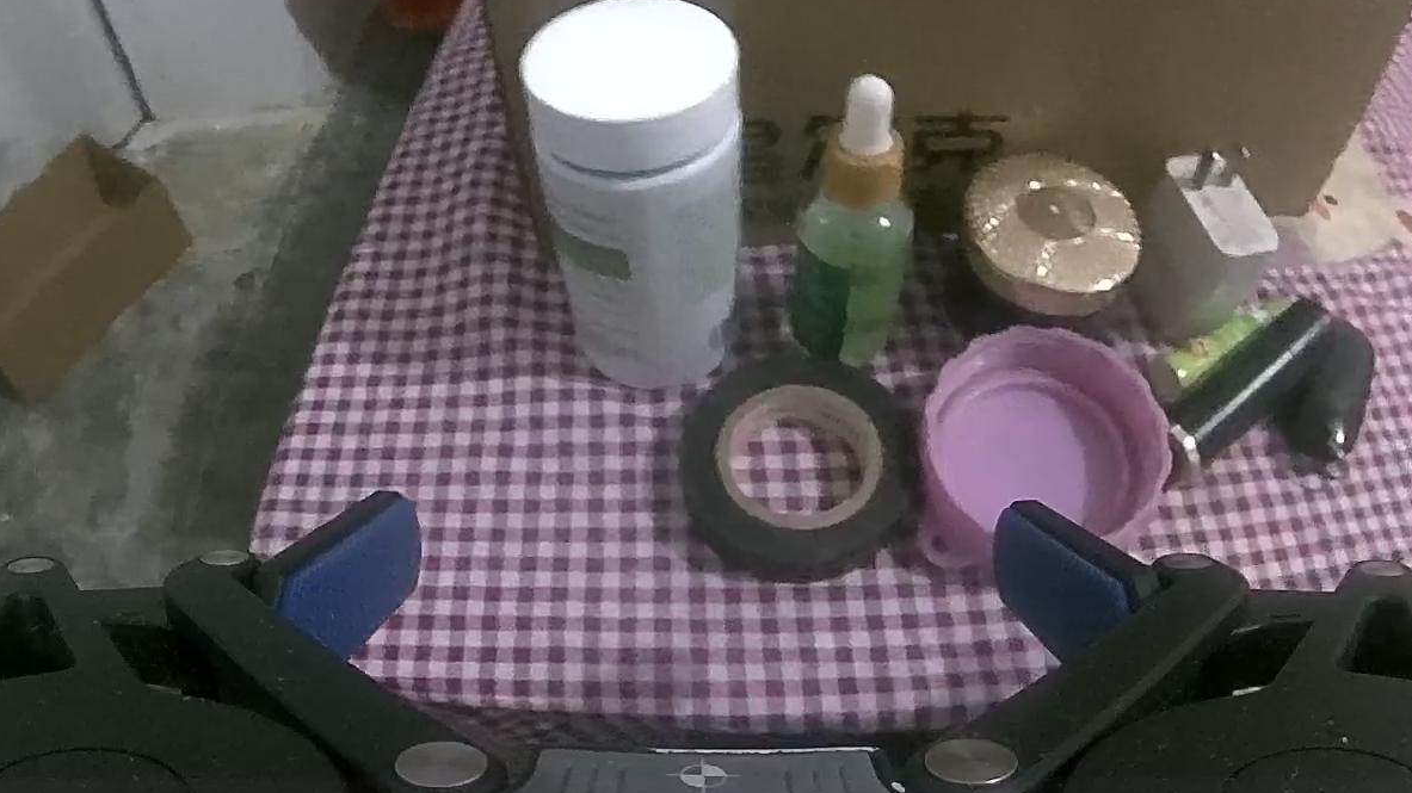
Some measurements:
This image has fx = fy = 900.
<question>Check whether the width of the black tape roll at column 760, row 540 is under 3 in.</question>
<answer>Yes.</answer>
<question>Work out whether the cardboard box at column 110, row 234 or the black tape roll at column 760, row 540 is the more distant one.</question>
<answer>The more distant is the cardboard box.</answer>
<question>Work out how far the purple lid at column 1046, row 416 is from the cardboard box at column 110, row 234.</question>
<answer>roughly 37.1 in</answer>
